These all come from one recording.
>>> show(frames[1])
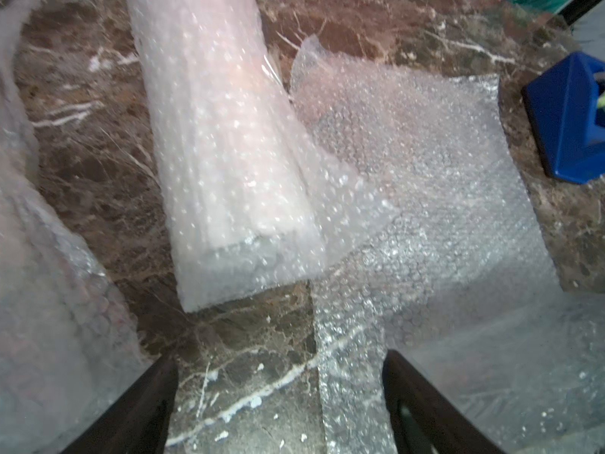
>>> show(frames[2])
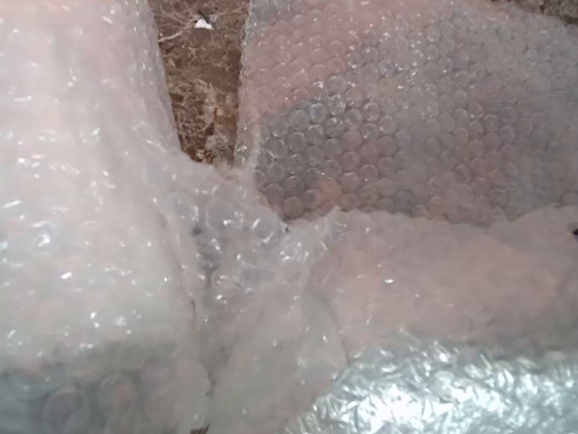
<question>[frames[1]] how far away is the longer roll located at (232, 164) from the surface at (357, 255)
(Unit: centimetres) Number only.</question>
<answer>15.1</answer>
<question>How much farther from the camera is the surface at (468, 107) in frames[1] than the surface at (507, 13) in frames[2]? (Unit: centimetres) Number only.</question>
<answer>6.3</answer>
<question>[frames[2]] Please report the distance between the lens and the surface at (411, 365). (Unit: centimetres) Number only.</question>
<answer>11.9</answer>
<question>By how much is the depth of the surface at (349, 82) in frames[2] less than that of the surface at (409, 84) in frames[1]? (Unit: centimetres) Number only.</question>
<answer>10.0</answer>
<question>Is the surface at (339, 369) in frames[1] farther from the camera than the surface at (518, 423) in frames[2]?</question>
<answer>Yep.</answer>
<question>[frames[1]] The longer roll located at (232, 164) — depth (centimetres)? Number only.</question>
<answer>13.3</answer>
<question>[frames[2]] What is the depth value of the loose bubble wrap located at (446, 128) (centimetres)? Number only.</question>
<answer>24.9</answer>
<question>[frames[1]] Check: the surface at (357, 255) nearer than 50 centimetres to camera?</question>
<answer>Yep.</answer>
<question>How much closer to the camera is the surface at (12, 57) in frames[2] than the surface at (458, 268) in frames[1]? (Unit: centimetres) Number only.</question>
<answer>16.5</answer>
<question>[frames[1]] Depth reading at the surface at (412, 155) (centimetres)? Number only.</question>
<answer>30.3</answer>
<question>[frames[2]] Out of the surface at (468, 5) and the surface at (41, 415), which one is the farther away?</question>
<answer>surface at (468, 5)</answer>
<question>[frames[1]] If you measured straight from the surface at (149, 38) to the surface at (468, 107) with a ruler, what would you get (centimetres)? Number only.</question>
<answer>38.7</answer>
